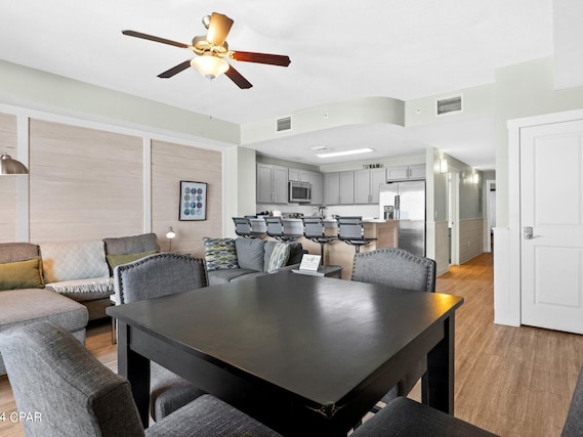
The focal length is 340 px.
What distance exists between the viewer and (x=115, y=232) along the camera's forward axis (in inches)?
174

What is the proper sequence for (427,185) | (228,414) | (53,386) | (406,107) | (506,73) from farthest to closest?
1. (427,185)
2. (406,107)
3. (506,73)
4. (228,414)
5. (53,386)

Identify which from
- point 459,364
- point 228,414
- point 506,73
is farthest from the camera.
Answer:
point 506,73

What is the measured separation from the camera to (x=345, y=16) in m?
2.57

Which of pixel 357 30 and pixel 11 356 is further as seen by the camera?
pixel 357 30

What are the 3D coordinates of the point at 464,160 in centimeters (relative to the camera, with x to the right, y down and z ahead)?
(368, -124, 706)

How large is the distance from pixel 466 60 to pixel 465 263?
514cm

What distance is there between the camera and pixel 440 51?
309 cm

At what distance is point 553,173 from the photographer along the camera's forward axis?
316 centimetres

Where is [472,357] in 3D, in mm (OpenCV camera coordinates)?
(1433, 1101, 2626)

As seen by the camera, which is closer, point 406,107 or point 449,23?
point 449,23

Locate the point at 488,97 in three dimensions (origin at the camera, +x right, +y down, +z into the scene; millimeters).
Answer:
(2262, -1388, 3819)

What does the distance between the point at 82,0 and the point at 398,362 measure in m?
3.02

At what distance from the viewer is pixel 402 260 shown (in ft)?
6.05

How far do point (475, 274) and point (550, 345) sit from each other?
3.27m

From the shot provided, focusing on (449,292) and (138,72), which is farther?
(449,292)

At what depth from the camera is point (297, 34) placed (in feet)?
9.26

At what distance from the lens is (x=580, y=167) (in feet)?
9.93

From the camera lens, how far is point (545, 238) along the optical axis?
126 inches

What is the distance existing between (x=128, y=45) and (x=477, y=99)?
374 cm

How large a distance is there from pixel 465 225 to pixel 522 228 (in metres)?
4.50

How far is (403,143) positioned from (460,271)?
2721 millimetres

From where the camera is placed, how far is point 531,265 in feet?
10.8
